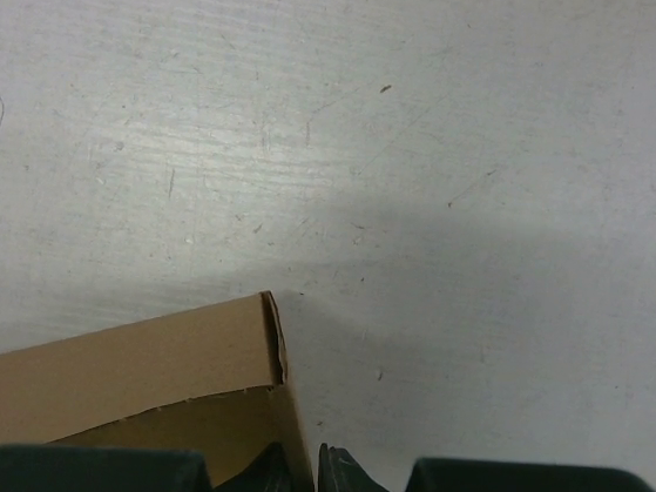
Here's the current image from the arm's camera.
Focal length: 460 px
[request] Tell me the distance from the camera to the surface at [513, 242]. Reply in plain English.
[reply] The camera is 16.9 cm from the surface at [513, 242].
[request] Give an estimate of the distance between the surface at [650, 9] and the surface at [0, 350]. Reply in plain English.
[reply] Somewhere around 26.3 cm.
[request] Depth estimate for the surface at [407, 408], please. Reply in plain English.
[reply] It's about 17.3 cm away.
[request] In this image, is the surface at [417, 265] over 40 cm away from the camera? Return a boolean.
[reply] False
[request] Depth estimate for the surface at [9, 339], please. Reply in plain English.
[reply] Maybe 16.6 cm.
